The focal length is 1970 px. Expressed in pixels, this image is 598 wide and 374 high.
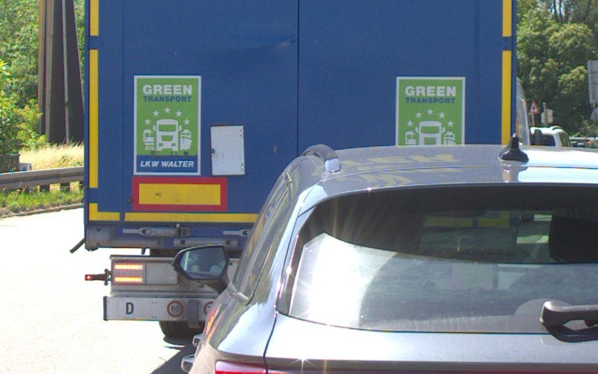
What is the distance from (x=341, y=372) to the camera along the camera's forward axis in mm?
4141

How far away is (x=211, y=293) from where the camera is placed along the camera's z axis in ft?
23.4

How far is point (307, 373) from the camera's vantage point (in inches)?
168

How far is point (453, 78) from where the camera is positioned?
37.5ft

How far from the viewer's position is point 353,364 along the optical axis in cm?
425

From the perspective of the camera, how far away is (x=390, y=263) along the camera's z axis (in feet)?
14.9

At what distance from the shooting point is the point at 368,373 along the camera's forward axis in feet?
14.0

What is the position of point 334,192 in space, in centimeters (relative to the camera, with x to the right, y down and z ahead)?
(9, 1, 501)

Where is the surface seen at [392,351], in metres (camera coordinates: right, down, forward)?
(0.21, 0.36, 4.38)

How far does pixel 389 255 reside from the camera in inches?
180

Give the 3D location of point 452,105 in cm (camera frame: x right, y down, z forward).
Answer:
(89, -47, 1145)

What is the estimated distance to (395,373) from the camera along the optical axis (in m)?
4.37
